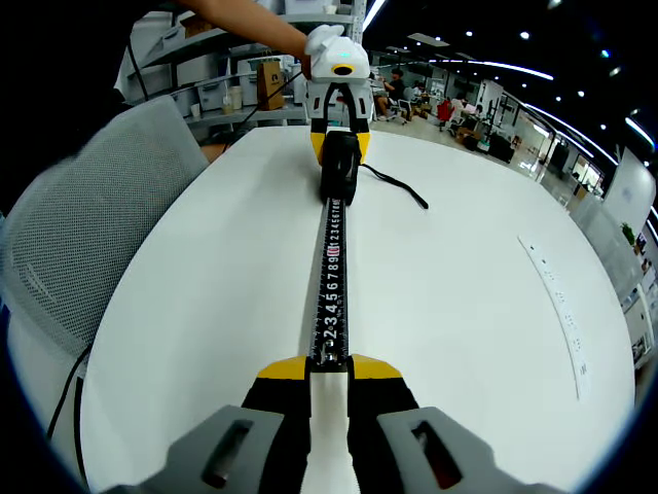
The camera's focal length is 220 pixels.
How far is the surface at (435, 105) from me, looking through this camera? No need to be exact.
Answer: Roughly 405 cm from the viewpoint.
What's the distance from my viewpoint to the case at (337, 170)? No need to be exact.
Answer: About 25 cm from the camera.
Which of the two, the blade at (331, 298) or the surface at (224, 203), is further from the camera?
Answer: Farther: the surface at (224, 203)
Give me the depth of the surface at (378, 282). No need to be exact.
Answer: 20 cm, roughly.
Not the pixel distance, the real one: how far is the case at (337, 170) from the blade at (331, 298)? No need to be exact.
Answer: My estimate is 17 cm.
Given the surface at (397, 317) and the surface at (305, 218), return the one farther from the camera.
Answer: It's the surface at (305, 218).
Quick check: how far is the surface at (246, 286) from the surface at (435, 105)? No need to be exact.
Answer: Around 600 cm, point to point.
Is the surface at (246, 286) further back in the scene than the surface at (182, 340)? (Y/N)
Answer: Y
